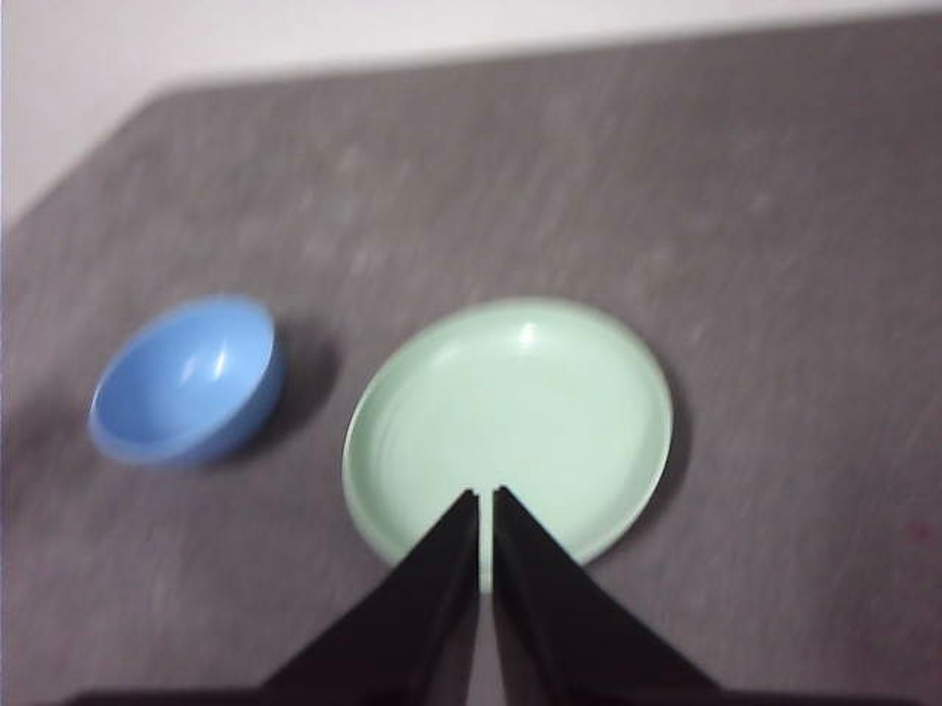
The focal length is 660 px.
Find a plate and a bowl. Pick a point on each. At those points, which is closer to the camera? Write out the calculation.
Plate: pixel (508, 427), depth ≈ 42.4 cm
Bowl: pixel (189, 380), depth ≈ 51.1 cm
Comparison: 42.4 < 51.1
Answer: plate
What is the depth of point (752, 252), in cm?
47.0
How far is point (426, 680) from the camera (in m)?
0.072
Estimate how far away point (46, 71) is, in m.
1.001
